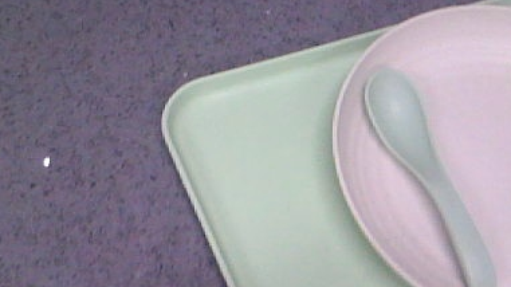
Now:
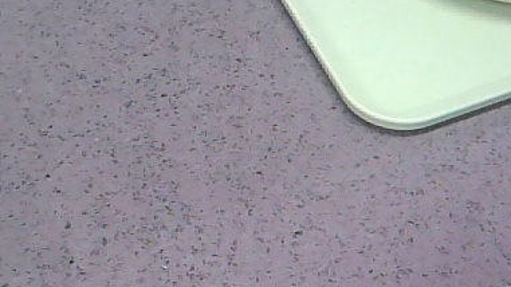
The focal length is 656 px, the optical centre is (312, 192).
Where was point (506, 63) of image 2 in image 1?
out of view
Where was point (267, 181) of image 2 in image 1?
out of view
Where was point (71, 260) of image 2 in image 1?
out of view
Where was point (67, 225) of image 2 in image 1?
out of view
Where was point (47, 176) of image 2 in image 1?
out of view
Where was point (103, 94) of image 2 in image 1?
out of view
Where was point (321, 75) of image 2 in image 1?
out of view
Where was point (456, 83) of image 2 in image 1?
out of view
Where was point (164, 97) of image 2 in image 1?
out of view
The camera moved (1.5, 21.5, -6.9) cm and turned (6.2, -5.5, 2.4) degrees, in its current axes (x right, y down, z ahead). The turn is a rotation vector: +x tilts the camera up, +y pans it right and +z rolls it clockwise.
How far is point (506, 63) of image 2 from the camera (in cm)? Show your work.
Same point in image 1: out of view, so can't triangulate
Depth by eye ≈ 37.7 cm
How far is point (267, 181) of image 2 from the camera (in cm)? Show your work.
Same point in image 1: out of view, so can't triangulate
Depth by eye ≈ 33.0 cm
